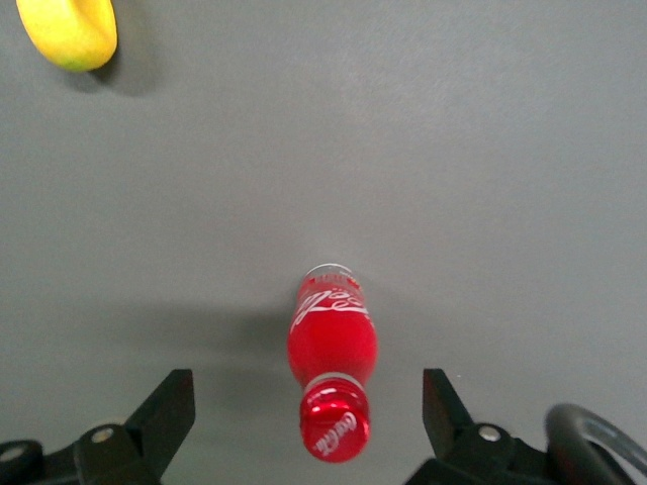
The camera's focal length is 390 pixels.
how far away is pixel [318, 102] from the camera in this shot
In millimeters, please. ~303 mm
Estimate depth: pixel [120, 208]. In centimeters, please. ~31.1 cm
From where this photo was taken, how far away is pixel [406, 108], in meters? ~0.306 m
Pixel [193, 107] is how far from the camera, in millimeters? ~301 mm
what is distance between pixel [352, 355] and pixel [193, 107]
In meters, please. ~0.227 m
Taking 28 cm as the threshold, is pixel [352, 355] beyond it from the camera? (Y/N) N
